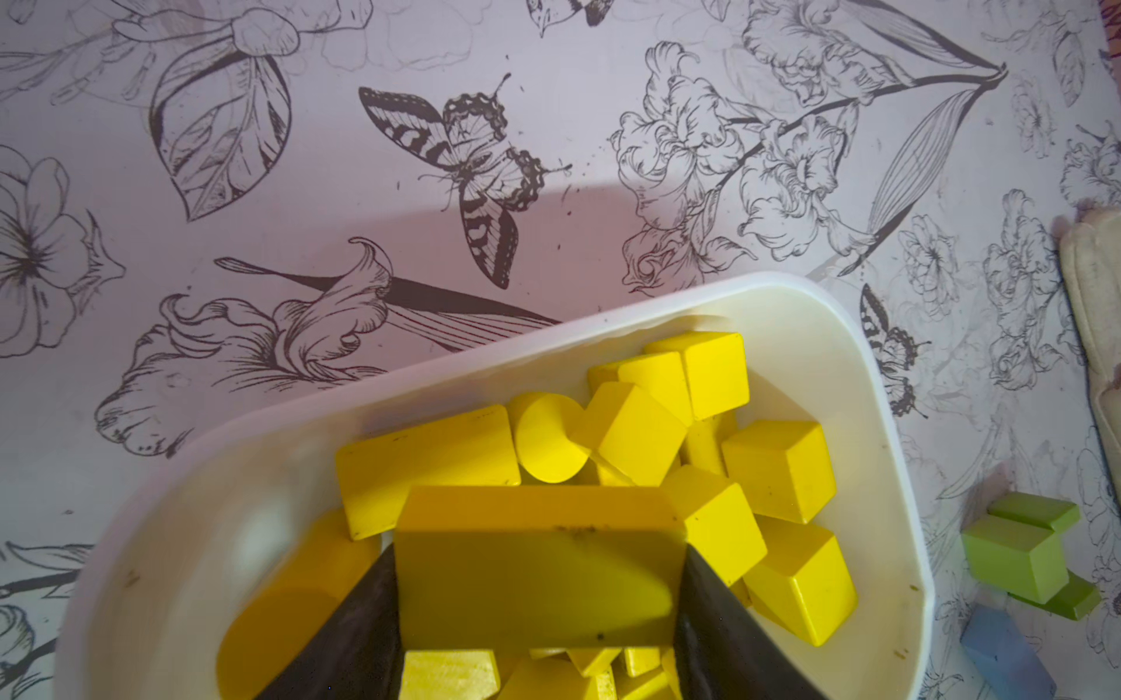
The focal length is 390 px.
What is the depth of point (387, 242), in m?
0.163
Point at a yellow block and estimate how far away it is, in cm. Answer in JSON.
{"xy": [533, 582], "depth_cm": 7.9}
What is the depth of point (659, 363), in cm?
15.6
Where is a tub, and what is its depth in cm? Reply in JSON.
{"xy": [819, 339], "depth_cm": 15.2}
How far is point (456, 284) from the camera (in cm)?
17.0
